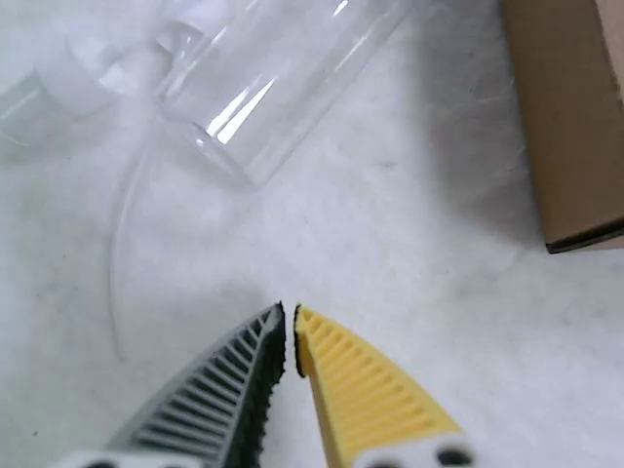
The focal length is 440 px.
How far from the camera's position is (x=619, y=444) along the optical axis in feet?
0.53

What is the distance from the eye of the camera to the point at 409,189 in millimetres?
185

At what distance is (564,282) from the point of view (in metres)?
0.17

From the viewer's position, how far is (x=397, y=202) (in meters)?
0.18

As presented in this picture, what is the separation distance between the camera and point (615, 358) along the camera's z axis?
0.17 m

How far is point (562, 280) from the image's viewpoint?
6.79 inches

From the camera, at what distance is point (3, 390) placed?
174 millimetres

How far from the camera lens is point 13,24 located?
0.641 feet
